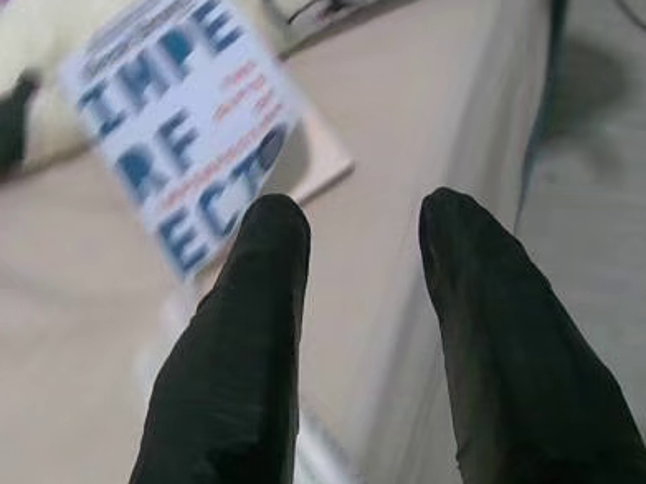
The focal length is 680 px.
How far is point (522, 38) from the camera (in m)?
0.593
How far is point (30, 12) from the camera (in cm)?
54.7
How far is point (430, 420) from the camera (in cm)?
47.3
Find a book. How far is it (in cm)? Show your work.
Position in the image: (187, 113)
Endpoints: (114, 172), (275, 60)
Span in pixels = sqrt((275 - 114)**2 + (172 - 60)**2) = 196 px
Physical span ~ 14.5 cm
Depth = focal length * physical span / span in pixels = 680 * 14.5 / 196 = 50.3 cm
